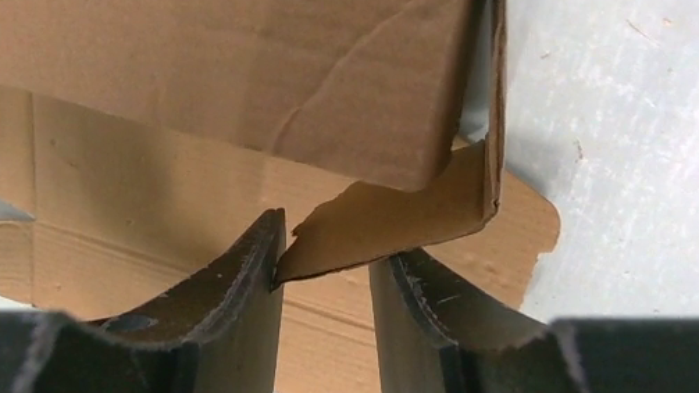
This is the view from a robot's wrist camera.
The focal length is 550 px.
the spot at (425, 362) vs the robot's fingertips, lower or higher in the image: Lower.
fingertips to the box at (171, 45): 7 cm.
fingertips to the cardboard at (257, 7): 7 cm.
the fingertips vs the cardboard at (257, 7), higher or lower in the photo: Lower.
